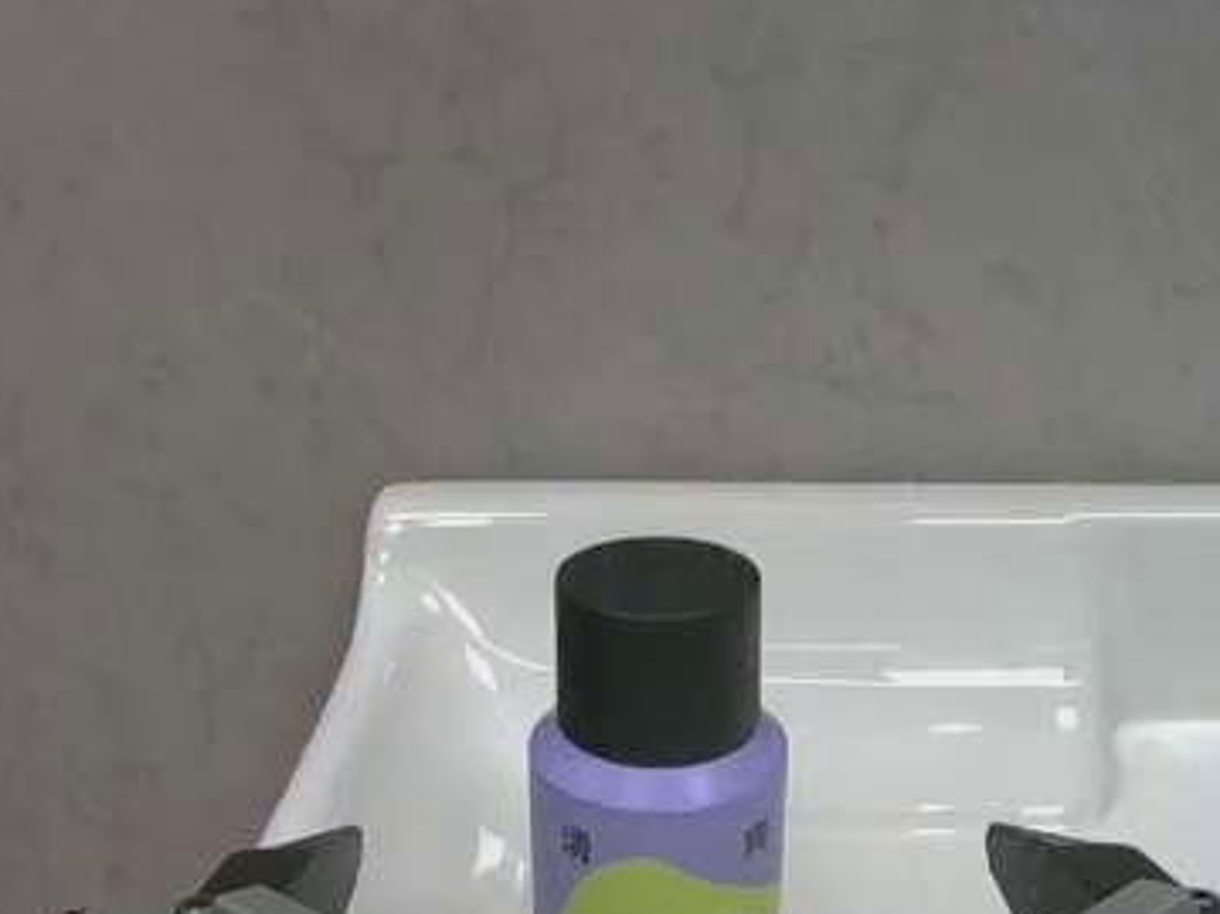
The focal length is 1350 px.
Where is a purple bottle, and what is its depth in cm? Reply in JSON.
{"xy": [657, 756], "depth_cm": 20.7}
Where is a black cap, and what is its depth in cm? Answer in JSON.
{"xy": [657, 613], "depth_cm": 20.4}
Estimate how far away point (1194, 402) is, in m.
0.40
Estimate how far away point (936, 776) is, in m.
0.36
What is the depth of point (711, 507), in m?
0.40
